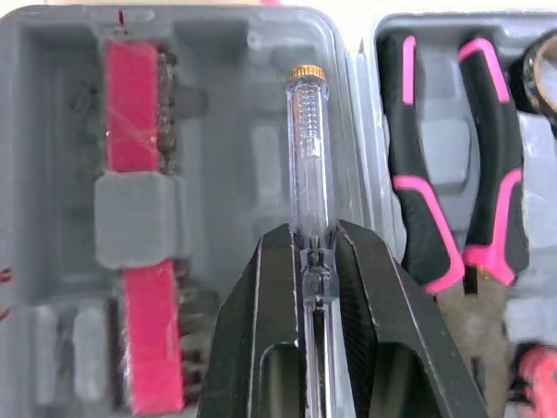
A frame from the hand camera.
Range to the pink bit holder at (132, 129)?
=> roughly 11.9 cm
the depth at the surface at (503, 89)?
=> roughly 13.6 cm
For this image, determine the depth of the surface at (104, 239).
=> roughly 11.3 cm
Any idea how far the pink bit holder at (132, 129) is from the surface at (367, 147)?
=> roughly 8.0 cm
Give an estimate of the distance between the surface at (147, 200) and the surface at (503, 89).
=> roughly 13.7 cm
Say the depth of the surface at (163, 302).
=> roughly 11.5 cm
